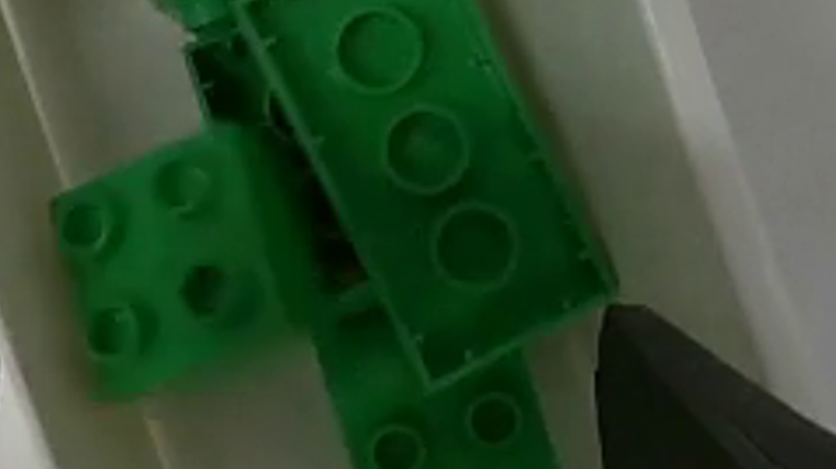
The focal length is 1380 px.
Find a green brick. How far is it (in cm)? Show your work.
Pixel: (431, 159)
Edge pixels: (329, 197), (519, 101)
Apparent size = sqrt((519 - 329)^2 + (197 - 101)^2) = 213 px
True size: about 3.1 cm
Distance = focal length * true size / apparent size = 1380 * 3.1 / 213 = 20.1 cm
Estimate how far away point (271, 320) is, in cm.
19.8
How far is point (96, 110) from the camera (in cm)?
23.8
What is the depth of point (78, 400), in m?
0.193
